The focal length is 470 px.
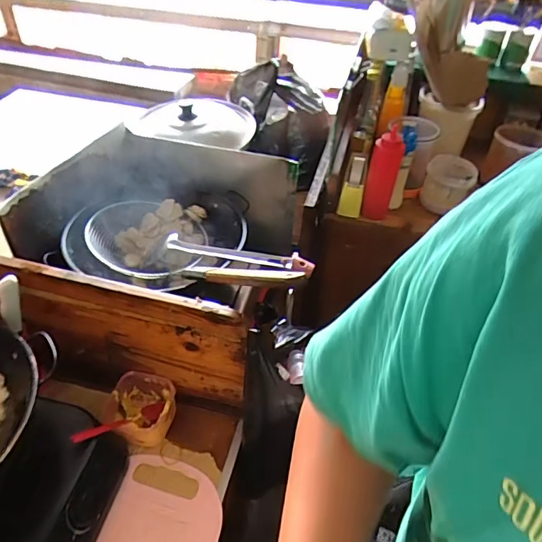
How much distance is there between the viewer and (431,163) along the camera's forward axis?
1.168 m

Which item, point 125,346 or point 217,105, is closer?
point 125,346

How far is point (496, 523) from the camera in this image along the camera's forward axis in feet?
0.774

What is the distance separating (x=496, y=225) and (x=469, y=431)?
0.099 metres

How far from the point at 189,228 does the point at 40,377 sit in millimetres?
487

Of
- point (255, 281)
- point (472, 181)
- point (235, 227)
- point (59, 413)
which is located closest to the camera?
point (255, 281)

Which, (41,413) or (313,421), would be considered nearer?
(313,421)

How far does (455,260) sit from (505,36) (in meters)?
1.450

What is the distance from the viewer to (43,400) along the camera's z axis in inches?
28.00

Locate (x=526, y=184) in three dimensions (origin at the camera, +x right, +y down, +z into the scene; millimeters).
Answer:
(115, -39, 210)

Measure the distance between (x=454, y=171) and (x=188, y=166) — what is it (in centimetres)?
69.0

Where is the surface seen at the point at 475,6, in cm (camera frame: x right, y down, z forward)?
(56.1, -72.4, 127.9)

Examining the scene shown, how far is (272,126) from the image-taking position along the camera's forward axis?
1232 millimetres

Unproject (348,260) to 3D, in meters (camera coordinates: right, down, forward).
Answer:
(0.207, -0.029, 1.245)

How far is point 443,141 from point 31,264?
96.3 centimetres

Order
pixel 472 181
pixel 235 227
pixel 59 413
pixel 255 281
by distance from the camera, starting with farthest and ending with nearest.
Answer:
pixel 472 181, pixel 235 227, pixel 59 413, pixel 255 281

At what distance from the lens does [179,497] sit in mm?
715

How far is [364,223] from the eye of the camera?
117.5cm

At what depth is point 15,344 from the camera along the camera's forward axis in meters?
0.645

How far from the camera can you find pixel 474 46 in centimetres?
133.3

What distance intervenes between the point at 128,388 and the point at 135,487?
0.162 meters

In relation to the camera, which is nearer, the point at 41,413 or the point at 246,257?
the point at 41,413

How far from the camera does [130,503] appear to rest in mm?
689
